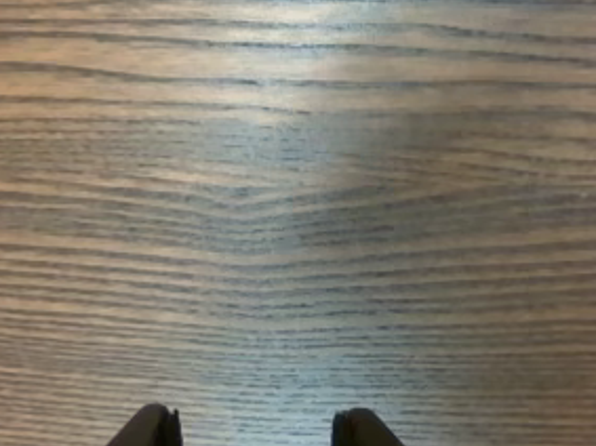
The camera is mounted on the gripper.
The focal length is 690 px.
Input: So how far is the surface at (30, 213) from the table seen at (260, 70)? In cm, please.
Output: about 8.2 centimeters
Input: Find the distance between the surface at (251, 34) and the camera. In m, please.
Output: about 0.180 meters
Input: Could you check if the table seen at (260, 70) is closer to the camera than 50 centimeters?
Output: yes
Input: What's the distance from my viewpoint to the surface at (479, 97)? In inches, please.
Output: about 7.0 inches
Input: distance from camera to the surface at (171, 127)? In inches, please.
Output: about 7.4 inches
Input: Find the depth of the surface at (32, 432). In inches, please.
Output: about 8.6 inches
